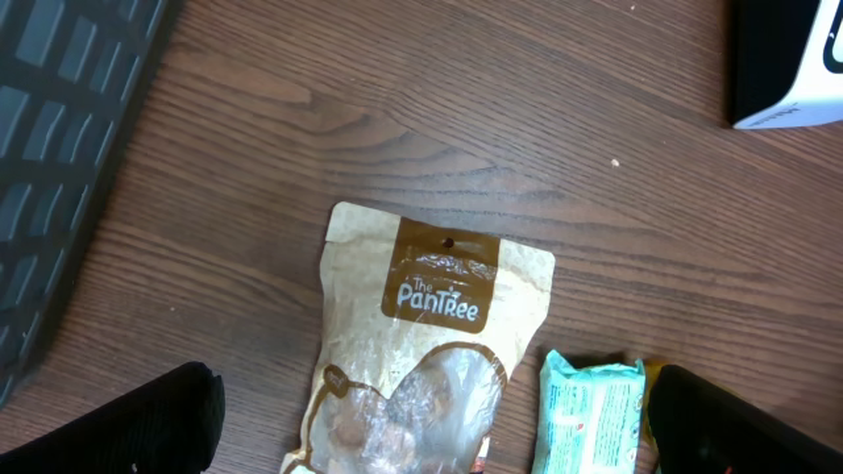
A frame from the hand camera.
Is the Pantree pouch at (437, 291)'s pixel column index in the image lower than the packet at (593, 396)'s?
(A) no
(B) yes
(B) yes
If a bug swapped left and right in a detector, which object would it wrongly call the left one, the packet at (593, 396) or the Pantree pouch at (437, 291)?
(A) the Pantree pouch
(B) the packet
(B) the packet
